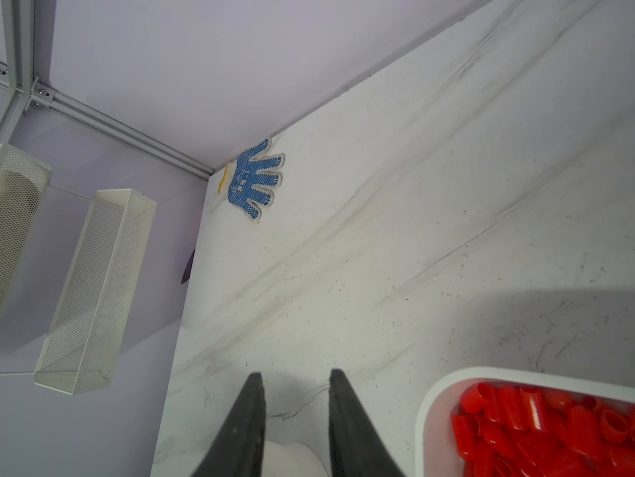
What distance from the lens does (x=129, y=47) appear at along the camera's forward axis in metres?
0.401

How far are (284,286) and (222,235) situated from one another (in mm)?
246

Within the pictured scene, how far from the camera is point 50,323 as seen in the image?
468 millimetres

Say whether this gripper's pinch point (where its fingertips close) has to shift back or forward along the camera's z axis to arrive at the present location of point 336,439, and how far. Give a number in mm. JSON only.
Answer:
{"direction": "back", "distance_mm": 21}

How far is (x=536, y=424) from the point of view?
184 millimetres

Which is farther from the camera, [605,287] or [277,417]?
[277,417]

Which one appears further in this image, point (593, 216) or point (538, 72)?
point (538, 72)

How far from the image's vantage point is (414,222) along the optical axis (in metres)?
0.297

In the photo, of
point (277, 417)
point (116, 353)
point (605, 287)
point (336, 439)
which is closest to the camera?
point (336, 439)

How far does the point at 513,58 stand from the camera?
10.73 inches

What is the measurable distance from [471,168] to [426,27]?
0.205m

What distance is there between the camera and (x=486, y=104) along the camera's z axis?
10.96 inches

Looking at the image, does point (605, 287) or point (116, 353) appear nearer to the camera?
point (605, 287)

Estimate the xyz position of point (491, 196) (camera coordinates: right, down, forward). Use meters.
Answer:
(0.154, -0.035, 0.256)

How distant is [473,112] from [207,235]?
0.559 m

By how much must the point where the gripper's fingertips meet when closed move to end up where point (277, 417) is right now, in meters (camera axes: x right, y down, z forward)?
(-0.045, 0.169, 0.255)

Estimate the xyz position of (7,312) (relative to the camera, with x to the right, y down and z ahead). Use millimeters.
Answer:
(-557, 124, 427)

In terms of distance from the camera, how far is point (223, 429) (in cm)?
6.8

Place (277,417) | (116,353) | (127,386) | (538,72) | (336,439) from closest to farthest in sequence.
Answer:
(336,439) < (538,72) < (277,417) < (116,353) < (127,386)

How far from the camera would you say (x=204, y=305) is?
552mm

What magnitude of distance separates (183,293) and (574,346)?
0.710 m

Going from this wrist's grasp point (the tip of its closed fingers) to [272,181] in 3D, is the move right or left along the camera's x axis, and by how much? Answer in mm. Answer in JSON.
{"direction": "left", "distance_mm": 78}

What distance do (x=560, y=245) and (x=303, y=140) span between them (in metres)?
0.361

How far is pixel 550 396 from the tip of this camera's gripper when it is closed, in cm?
18.5

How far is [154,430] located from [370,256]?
0.642 m

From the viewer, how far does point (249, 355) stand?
418 millimetres

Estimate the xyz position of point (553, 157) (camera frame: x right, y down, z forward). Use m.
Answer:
(0.189, -0.061, 0.234)
